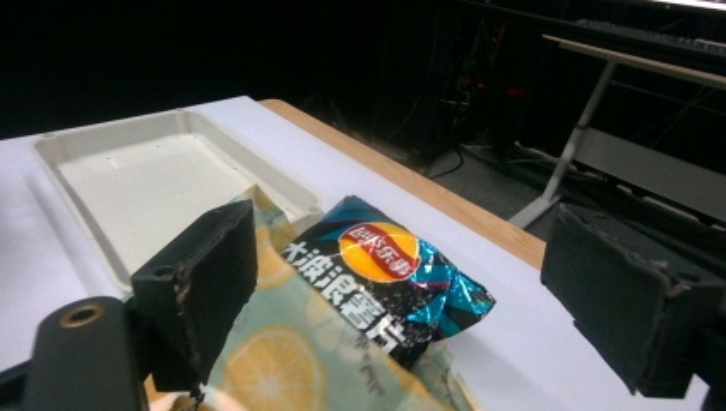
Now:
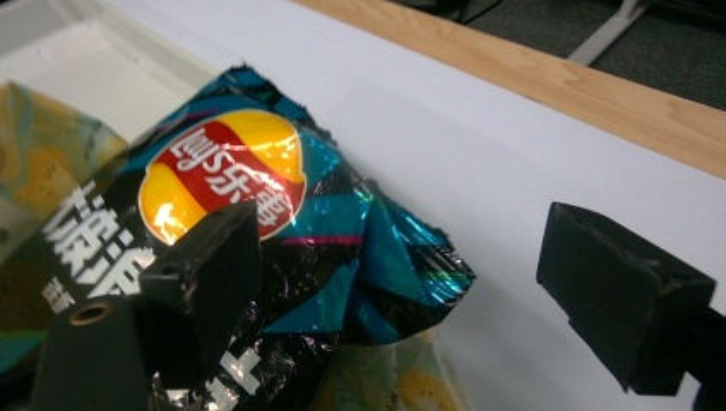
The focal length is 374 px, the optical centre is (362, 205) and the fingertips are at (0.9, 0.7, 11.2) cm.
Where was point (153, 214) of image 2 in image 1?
[352, 262]
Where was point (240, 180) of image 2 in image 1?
[389, 253]
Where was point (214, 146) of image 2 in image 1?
[376, 236]
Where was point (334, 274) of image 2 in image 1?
[434, 298]
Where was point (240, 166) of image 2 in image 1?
[389, 247]
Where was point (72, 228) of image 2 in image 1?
[306, 261]
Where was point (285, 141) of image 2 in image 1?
[409, 239]
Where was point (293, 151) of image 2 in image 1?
[413, 244]
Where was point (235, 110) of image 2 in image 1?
[376, 221]
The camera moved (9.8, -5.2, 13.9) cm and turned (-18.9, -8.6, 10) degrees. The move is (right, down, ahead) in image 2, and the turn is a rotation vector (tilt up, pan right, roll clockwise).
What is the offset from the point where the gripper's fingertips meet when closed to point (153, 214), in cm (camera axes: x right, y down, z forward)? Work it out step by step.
Same point in image 1: (352, 262)
Lens distortion: small
Corrected for the turn = (352, 262) rotated by (18.9, 8.6, -10) degrees = (408, 134)
Shift in x = 408 − 153 = 255 px
Pixels from centre = 408 − 362 = 46 px
Depth = (focal length × move right − pixels from centre × move ahead) / shift = (374 × 9.8 − 46 × 13.9) / 255 = (3665.2 − 639.4) / 255 = 3025.8 / 255 = 11.9 cm
Right of the camera = (x − centre x) × depth / focal length = (153 − 362) × 11.9 / 374 = -6.6 cm
Down from the camera = (y − centre y) × depth / focal length = (214 − 205) × 11.9 / 374 = 0.3 cm
From the fingertips = (right, down, depth) − fingertips = (-6.6, 0.3, 11.9) − (0.9, 0.7, 11.2) = (-7.5, -0.4, 0.7) cm
Between the fingers? no
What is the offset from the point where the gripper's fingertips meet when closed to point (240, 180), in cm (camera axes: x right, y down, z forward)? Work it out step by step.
Same point in image 1: (389, 253)
Lens distortion: small
Corrected for the turn = (389, 253) rotated by (18.9, 8.6, -10) degrees = (445, 118)
Shift in x = 445 − 240 = 205 px
Pixels from centre = 445 − 362 = 83 px
Depth = (focal length × move right − pixels from centre × move ahead) / shift = (374 × 9.8 − 83 × 13.9) / 205 = (3665.2 − 1153.7) / 205 = 2511.5 / 205 = 12.3 cm
Right of the camera = (x − centre x) × depth / focal length = (240 − 362) × 12.3 / 374 = -4.0 cm
Down from the camera = (y − centre y) × depth / focal length = (180 − 205) × 12.3 / 374 = -0.8 cm
From the fingertips = (right, down, depth) − fingertips = (-4.0, -0.8, 12.3) − (0.9, 0.7, 11.2) = (-4.9, -1.5, 1.1) cm
Between the fingers? maybe
